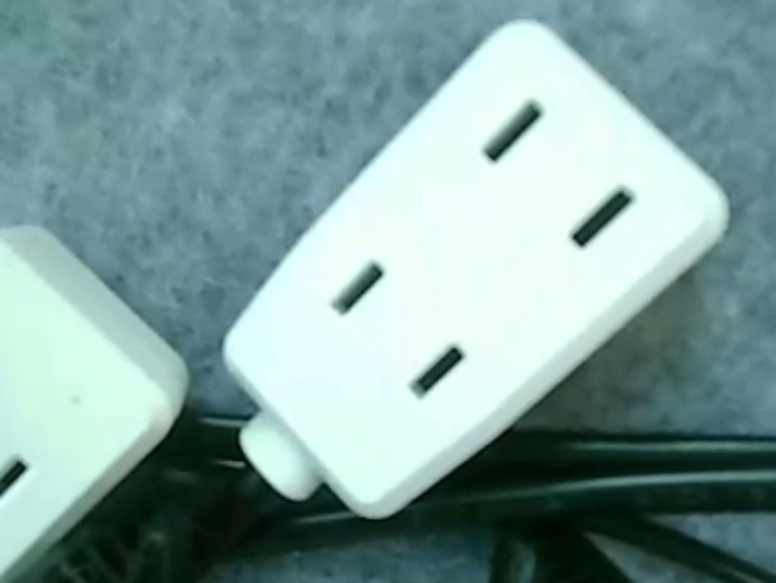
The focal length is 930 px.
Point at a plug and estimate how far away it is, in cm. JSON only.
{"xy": [525, 213], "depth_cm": 11.1}
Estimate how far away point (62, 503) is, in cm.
12.7
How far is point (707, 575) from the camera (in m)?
0.145
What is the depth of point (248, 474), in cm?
15.0
